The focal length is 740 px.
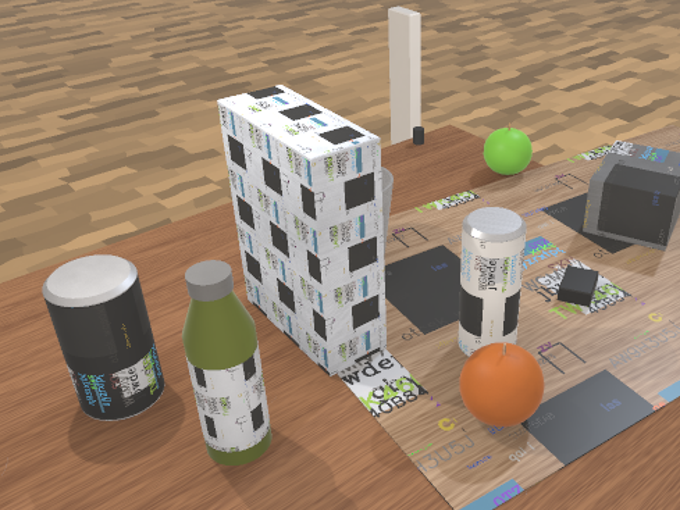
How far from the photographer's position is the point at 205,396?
54.7cm

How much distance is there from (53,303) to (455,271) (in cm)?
38.5

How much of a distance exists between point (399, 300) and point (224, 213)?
27.7 cm

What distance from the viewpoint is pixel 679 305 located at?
70.3cm

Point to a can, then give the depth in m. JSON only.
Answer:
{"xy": [104, 335], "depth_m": 0.582}

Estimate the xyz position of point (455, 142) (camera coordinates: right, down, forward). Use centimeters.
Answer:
(16.5, -16.2, 105.5)

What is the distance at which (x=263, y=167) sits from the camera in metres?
0.614

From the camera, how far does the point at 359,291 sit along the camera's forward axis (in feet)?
2.058

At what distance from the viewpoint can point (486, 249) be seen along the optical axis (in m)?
0.587

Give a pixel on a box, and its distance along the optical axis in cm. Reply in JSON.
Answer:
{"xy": [637, 195], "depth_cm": 77.0}

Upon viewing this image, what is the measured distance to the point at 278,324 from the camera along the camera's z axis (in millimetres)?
710

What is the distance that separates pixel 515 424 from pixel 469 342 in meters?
0.099

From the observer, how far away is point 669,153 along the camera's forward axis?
2.744 ft

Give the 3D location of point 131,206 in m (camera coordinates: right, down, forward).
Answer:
(-0.608, -0.144, 2.307)

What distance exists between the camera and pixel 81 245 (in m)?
2.133

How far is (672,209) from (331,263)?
0.399m
